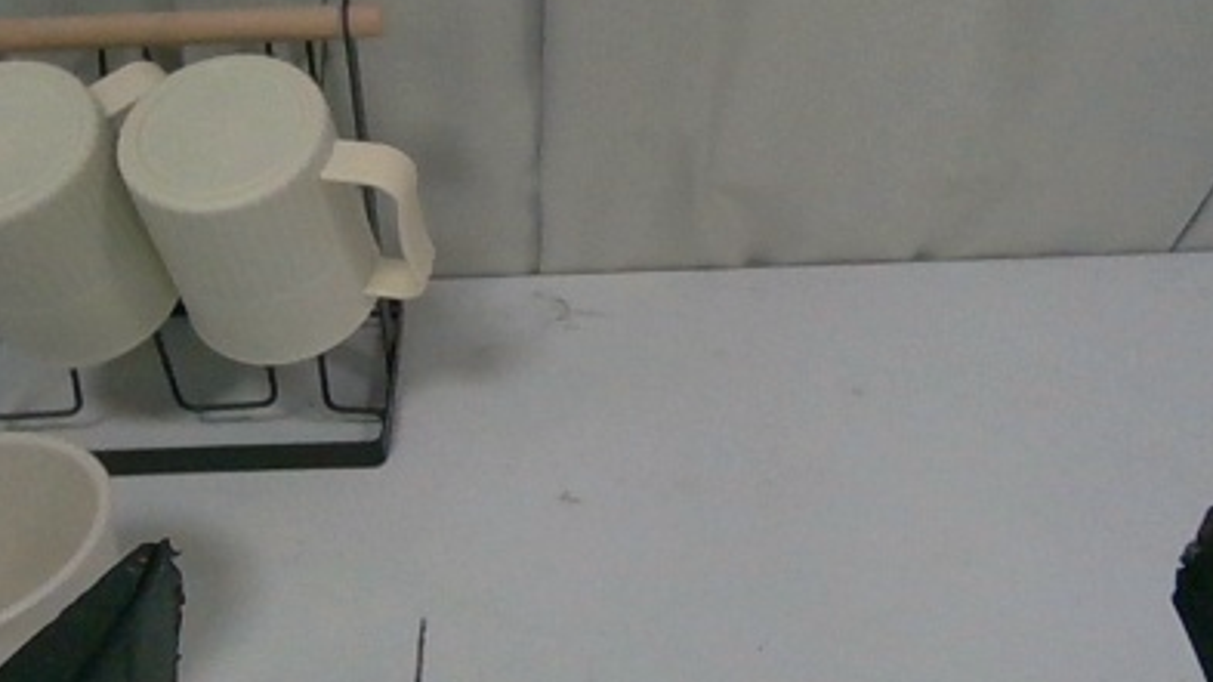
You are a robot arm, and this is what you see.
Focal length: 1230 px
Because of the white mug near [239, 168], which side of the frame is the safe lane, left or right?
Right.
Which side edge, right or left, could the white mug reach only after the longer sideways trip?
Right.
